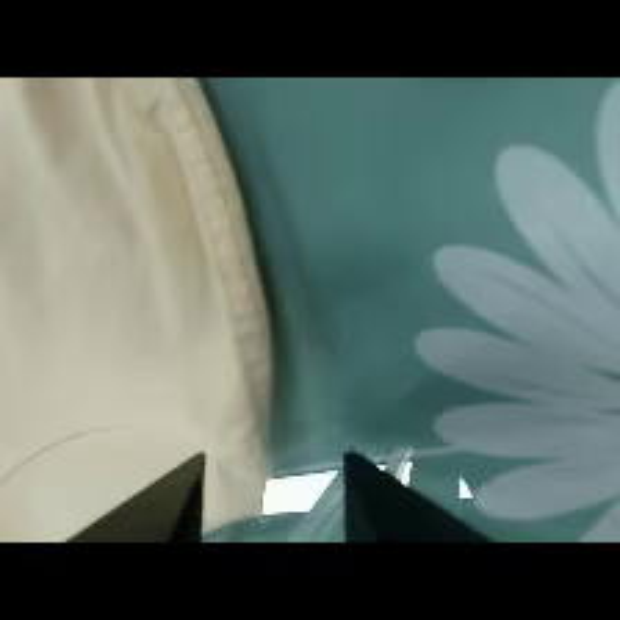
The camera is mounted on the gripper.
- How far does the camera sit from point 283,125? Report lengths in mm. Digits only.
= 135
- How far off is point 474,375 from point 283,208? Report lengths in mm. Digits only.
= 56
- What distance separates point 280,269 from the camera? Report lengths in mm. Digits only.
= 157
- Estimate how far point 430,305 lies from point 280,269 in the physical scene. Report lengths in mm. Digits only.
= 40
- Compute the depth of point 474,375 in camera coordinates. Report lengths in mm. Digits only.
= 137
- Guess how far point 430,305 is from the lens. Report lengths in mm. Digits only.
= 135
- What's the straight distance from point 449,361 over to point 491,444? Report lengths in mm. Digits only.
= 23
